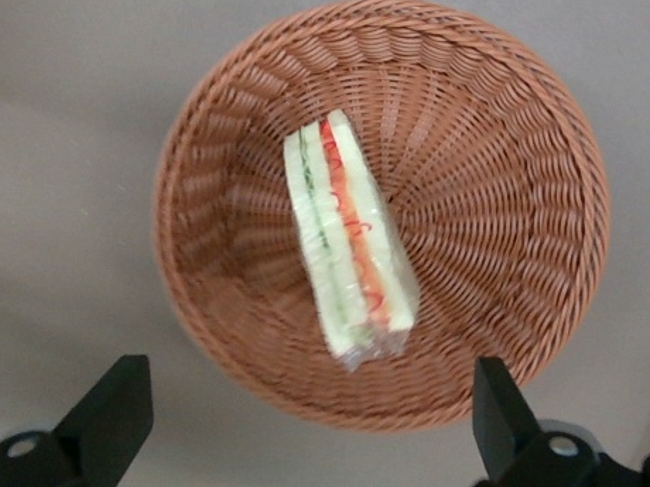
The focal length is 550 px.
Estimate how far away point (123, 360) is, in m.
0.142
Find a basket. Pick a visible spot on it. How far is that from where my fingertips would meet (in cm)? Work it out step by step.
Where the fingertips would meet: pixel (316, 364), depth ≈ 16.3 cm
Basket: pixel (481, 147), depth ≈ 37.6 cm
Forward = object depth - fingertip depth = 37.6 - 16.3 = 21.3 cm
Right of the fingertips ≈ 9.7 cm
Down from the fingertips ≈ -8.1 cm
Distance = √(forward² + right² + down²) = √(21.3² + 9.7² + (-8.1)²) = 24.8 cm
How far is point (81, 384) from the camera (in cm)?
44.5
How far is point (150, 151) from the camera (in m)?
0.398
